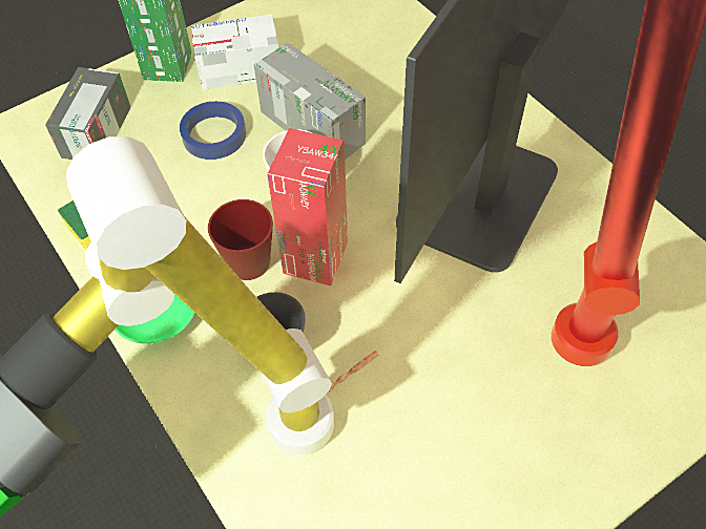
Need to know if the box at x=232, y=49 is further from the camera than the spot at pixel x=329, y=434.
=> yep
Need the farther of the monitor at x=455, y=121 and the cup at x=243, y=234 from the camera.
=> the cup
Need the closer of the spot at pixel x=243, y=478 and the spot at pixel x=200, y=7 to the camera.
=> the spot at pixel x=243, y=478
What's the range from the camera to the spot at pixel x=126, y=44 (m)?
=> approximately 2.492 m
